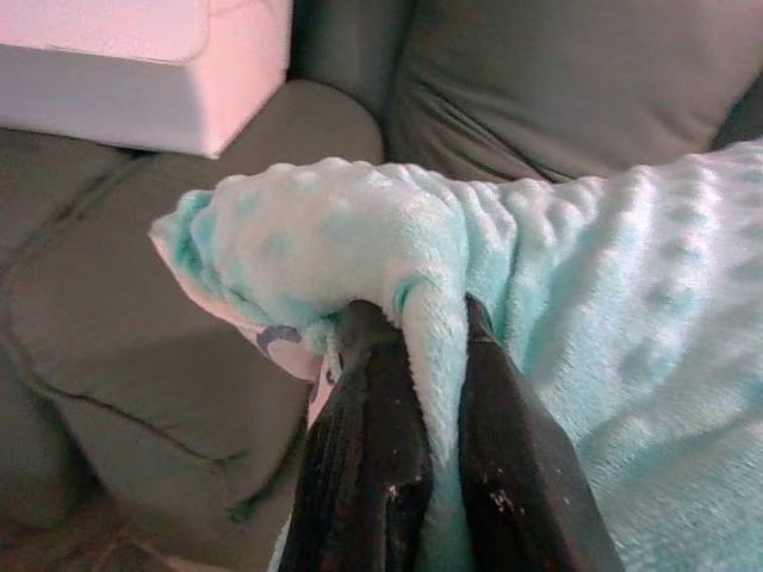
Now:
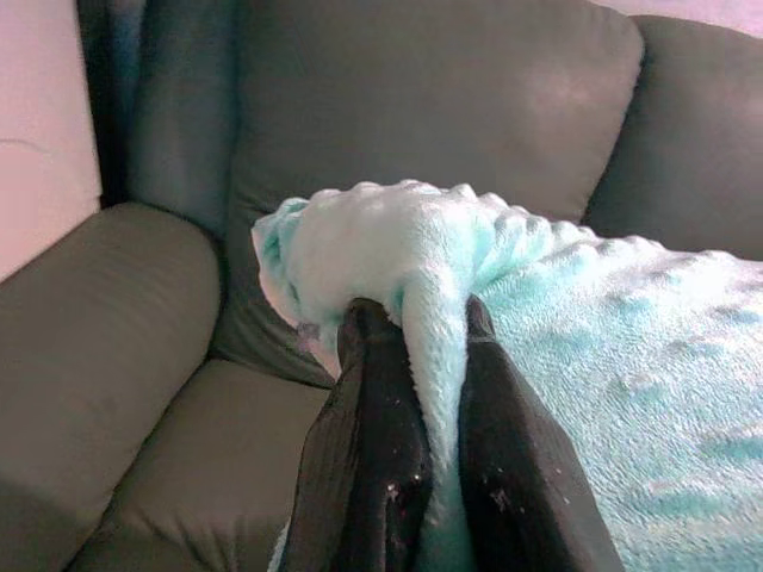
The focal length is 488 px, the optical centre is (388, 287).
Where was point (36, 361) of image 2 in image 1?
hidden
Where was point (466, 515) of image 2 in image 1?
on the gripper
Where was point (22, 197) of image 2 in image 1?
[260, 53]
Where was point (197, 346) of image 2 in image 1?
hidden
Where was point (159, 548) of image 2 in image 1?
hidden
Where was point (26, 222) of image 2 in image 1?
[258, 77]
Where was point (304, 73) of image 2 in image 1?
out of view
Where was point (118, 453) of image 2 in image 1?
hidden
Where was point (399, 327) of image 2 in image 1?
on the gripper
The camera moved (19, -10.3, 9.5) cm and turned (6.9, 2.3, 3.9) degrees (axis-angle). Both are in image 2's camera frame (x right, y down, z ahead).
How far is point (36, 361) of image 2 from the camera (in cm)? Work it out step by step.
Same point in image 1: hidden, so can't triangulate
Depth by eye ~ 43.8 cm
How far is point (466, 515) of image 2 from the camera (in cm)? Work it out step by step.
Same point in image 1: it moves with the camera, so can't triangulate
Depth by eye ~ 6.1 cm
